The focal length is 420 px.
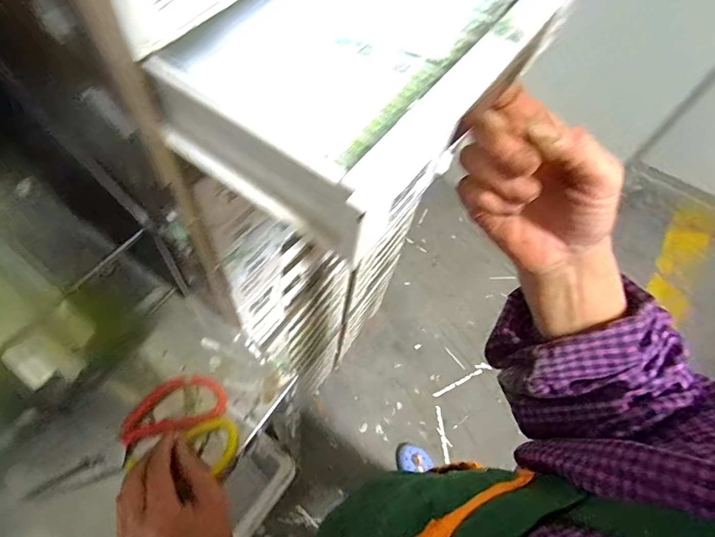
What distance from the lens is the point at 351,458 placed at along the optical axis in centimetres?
128.8

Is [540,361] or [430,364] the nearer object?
[540,361]

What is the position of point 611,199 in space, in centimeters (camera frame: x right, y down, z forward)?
(14.3, -3.9, 25.2)

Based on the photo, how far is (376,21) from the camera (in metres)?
0.30

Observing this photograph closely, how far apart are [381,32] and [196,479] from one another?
38.5 centimetres

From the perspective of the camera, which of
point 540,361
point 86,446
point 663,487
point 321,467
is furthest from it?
point 321,467

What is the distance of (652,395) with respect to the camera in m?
0.33

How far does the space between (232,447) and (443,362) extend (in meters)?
1.20

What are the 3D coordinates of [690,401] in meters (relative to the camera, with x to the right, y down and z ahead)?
(0.234, 0.095, 0.321)

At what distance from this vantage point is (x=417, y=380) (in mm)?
1455

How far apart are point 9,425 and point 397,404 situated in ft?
3.86

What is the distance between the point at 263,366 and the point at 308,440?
3.117 feet

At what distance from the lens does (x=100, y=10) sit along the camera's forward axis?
16.5 centimetres

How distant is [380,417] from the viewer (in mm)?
1360

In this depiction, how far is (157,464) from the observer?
1.100 ft

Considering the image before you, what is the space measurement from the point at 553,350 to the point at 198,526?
31.2cm

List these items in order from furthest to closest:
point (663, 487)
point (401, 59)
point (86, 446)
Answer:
point (86, 446)
point (401, 59)
point (663, 487)

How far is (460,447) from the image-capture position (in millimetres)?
1357

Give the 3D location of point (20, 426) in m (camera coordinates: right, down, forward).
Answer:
(-0.315, 0.148, 0.357)

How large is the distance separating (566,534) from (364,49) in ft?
1.05

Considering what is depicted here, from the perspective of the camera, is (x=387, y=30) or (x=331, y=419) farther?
(x=331, y=419)

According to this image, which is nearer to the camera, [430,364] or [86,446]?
[86,446]

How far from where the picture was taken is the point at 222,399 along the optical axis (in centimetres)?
40.3
